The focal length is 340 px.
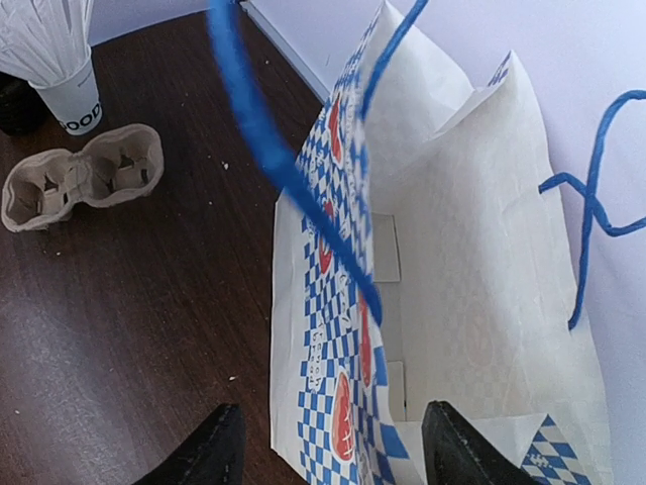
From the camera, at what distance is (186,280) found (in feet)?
1.143

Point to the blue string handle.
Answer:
(274, 152)

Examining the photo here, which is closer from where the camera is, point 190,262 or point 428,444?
point 428,444

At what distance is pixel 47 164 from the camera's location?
1.025 ft

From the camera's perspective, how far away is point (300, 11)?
1.560 ft

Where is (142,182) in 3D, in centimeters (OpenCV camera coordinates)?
(-22.5, -7.0, 37.1)

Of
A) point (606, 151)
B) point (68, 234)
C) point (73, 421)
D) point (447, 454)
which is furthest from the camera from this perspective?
point (68, 234)

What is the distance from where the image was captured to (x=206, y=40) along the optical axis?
0.488 meters

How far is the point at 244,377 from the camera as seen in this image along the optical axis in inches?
12.88

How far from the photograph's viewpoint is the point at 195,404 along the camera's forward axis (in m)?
0.304

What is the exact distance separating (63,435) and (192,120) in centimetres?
42.3

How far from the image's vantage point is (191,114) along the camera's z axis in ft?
1.401

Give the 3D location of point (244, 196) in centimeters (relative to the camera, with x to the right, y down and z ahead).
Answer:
(-10.0, -5.2, 40.1)

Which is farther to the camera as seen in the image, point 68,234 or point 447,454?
point 68,234

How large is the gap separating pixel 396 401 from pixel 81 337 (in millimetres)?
355

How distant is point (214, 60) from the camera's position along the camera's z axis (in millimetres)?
474

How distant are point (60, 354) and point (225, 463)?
344mm

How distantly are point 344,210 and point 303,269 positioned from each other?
0.330 ft
